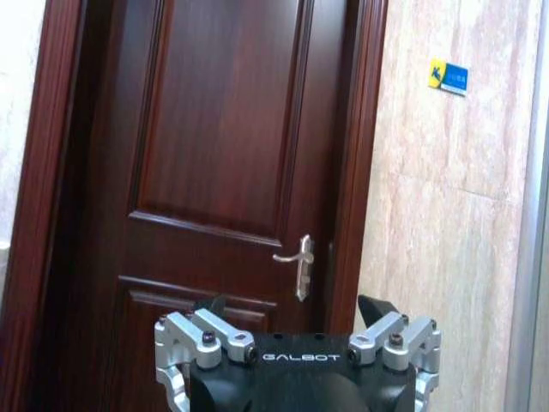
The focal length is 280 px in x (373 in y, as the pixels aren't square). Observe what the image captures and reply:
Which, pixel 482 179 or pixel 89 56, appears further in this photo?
pixel 482 179

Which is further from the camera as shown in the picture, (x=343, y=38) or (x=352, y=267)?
(x=343, y=38)

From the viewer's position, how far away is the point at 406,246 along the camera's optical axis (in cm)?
76.8

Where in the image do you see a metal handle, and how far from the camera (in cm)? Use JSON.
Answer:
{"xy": [303, 258], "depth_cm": 79.5}

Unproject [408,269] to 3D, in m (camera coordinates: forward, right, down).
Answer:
(0.766, 0.362, 0.121)

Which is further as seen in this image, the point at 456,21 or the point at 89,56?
the point at 456,21

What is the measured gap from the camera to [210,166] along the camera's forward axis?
0.796 meters

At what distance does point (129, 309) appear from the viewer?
2.464 feet

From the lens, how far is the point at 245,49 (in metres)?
0.822

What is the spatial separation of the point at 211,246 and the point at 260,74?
0.402 meters

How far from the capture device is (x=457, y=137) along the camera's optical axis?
801mm

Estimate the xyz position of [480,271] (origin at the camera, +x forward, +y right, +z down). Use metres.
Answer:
(0.794, 0.584, 0.132)

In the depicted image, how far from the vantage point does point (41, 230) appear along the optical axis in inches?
24.81

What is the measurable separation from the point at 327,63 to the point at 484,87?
1.522ft

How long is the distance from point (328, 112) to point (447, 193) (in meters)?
0.381

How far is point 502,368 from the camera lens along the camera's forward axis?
31.14 inches

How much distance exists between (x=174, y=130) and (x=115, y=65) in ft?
0.661

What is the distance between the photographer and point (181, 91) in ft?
2.594
